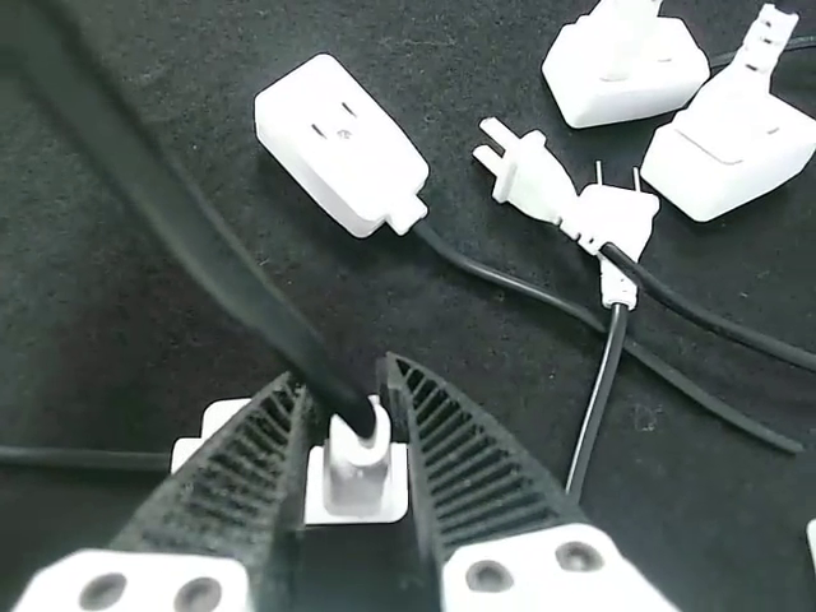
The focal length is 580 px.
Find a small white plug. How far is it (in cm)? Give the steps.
Pixel: (533, 181)
Edges: (508, 202), (541, 133)
Size in the image = √((541 - 508)² + (202 - 133)²) = 76 px
Real size ≈ 2.3 cm
Depth = focal length × real size / size in the image = 580 × 2.3 / 76 = 17.6 cm
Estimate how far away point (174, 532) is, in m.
0.08
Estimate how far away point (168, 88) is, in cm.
19.2
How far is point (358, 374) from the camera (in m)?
0.17
